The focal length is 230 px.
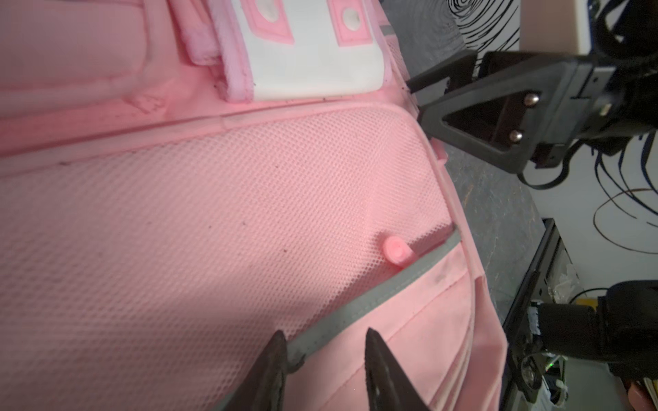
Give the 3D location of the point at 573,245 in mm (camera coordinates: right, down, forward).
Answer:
(555, 76, 515)

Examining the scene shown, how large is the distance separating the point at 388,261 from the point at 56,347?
13.2 cm

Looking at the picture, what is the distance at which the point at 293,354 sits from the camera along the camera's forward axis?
0.094m

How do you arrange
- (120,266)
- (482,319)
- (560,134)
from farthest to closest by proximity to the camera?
(482,319), (560,134), (120,266)

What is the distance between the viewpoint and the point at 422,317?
138 mm

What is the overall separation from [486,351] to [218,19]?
246mm

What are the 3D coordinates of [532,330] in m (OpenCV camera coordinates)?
(0.285, 0.158, 0.318)

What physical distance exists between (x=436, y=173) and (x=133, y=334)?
0.597ft

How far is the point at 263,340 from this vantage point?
0.094 metres

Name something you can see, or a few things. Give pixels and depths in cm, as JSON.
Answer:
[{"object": "grey pocket strip", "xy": [374, 297], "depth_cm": 11.7}]

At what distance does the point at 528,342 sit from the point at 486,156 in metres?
0.298

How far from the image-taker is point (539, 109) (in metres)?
0.140

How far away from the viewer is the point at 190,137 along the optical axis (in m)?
0.090

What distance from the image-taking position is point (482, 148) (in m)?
0.160

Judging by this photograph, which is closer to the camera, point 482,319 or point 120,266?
point 120,266

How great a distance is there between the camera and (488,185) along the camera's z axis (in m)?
0.388

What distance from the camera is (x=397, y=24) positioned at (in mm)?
353

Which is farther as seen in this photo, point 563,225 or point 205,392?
point 563,225
